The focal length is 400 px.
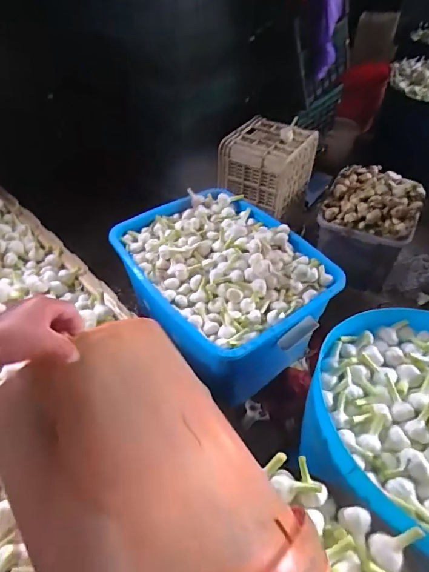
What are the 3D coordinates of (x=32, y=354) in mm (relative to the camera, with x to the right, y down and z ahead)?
(-181, 68, 393)

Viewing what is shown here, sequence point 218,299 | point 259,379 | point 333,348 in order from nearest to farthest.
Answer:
point 333,348
point 218,299
point 259,379

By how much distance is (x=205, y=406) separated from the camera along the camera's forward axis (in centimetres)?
49.1

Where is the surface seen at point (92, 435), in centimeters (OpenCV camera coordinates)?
(-12.8, 15.7, 41.6)

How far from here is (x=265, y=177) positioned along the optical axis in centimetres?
155.5

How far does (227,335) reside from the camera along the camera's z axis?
1048mm

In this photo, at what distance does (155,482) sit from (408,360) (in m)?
0.82

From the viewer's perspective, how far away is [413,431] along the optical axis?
88.4cm

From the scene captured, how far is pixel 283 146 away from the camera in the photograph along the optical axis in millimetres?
1542

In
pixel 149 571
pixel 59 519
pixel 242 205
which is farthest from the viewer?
pixel 242 205

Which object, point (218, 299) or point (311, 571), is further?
point (218, 299)

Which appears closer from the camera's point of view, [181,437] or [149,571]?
[149,571]

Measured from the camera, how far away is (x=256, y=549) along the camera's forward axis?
0.39 metres

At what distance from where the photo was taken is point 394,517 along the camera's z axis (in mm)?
737

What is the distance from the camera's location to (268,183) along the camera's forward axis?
5.160 ft

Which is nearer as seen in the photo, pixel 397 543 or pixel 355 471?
pixel 397 543

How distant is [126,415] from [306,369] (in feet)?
3.54

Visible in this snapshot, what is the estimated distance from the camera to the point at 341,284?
1.17 m

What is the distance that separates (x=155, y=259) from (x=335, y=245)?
74.3cm

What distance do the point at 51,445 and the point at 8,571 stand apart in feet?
1.91

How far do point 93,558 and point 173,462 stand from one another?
120 millimetres

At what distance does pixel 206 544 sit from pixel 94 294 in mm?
1042

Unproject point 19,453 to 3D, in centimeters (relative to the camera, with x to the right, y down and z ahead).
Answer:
(-22.1, 19.0, 44.9)
